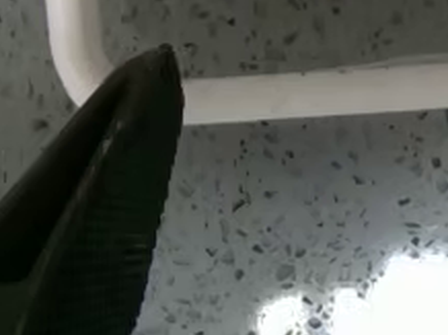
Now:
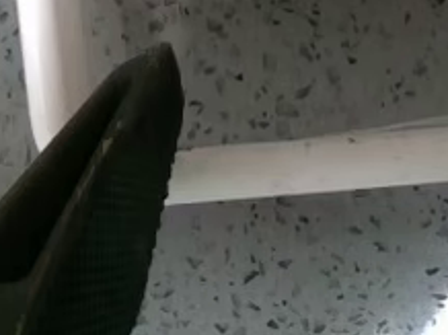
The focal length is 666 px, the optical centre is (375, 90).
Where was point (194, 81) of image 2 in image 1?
[189, 26]
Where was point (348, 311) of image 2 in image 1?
[327, 237]
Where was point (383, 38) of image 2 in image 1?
out of view
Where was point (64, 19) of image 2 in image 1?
out of view
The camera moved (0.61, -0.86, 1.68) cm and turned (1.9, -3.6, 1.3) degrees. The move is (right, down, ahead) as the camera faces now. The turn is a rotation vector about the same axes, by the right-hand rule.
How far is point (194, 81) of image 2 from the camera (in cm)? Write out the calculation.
Same point in image 1: (189, 26)
Lens distortion: small
Without the rotation = (189, 26) rotated by (-1.9, 3.6, -1.3) degrees = (233, 53)
Shift in x = 233 - 194 = 39 px
Pixels from centre = 233 - 375 = -142 px
Depth = (focal length * move right - pixels from centre * move ahead) / shift = (666 * 0.61 - (-142) * 1.68) / 39 = (406.26 - (-238.56)) / 39 = 644.82 / 39 = 16.5 cm
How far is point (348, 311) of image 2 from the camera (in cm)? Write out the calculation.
Same point in image 1: (327, 237)
Lens distortion: small
Without the rotation = (327, 237) rotated by (-1.9, 3.6, -1.3) degrees = (372, 261)
Shift in y = 261 - 311 = -50 px
Pixels from centre = 261 - 90 = 171 px
Depth = (focal length * move down - pixels from centre * move ahead) / shift = (666 * (-0.86) - 171 * 1.68) / (-50) = (-572.76 - 287.28) / (-50) = -860.04 / (-50) = 17.2 cm
